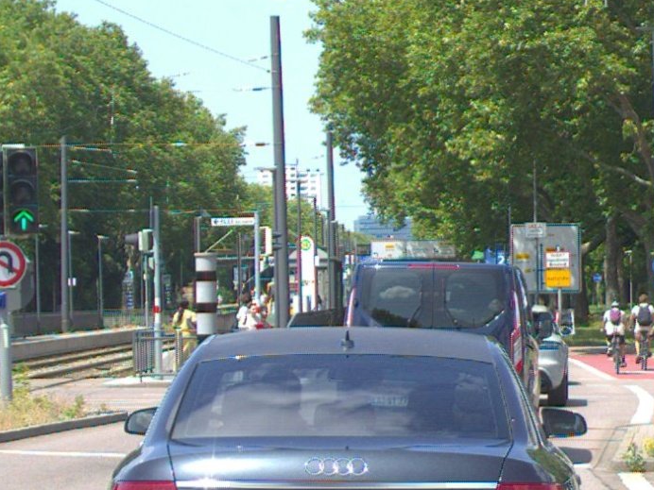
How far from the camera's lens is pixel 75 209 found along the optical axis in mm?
41682

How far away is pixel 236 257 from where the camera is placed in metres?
62.3

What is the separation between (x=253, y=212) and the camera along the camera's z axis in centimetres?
6949

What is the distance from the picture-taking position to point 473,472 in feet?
35.3
